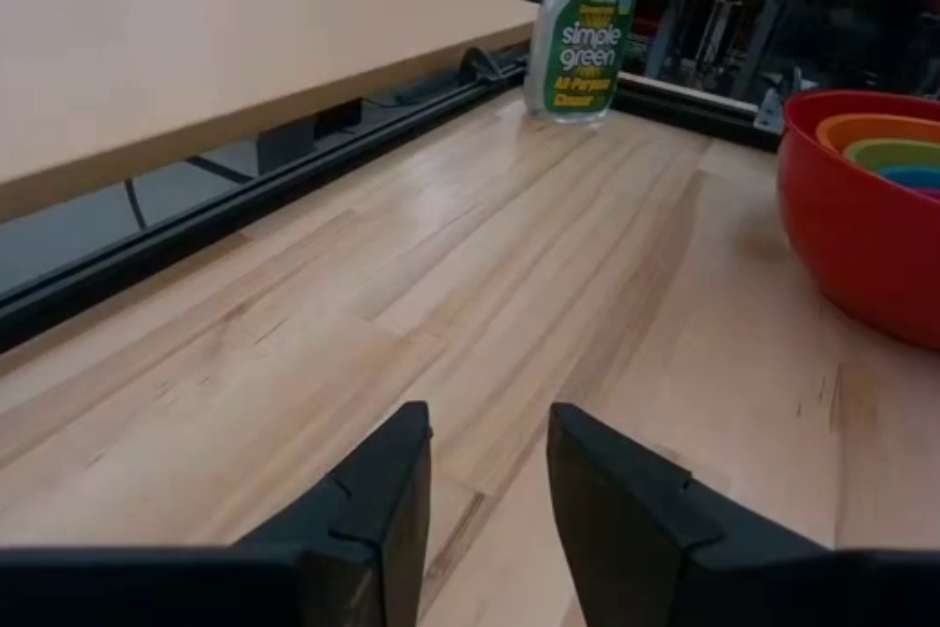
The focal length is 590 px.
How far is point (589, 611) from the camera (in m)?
0.086
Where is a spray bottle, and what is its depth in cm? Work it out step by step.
Position in the image: (575, 66)
Edge pixels: (531, 49), (620, 65)
Size in the image = sqrt((620 - 531)^2 + (65 - 49)^2) = 90 px
Real size ≈ 10.0 cm
Distance from the camera = focal length * real size / size in the image = 590 * 10.0 / 90 = 65.6 cm
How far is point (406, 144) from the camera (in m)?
0.561
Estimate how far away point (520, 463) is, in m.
0.283
